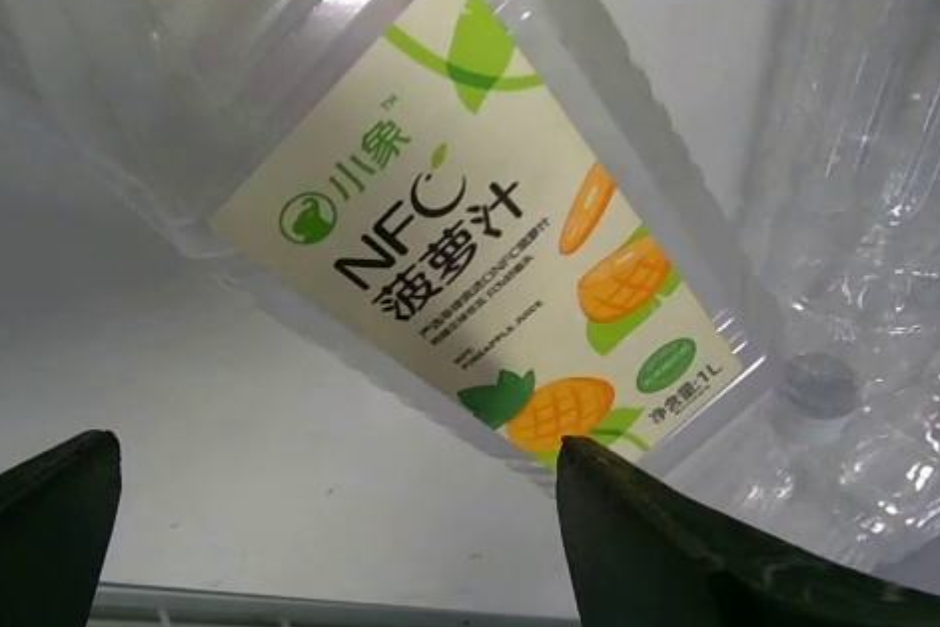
Question: Could you tell me how far to the left or right the labelled bottle @ 362,90 is from the fingers (inches)?
Answer: 0.2 inches right

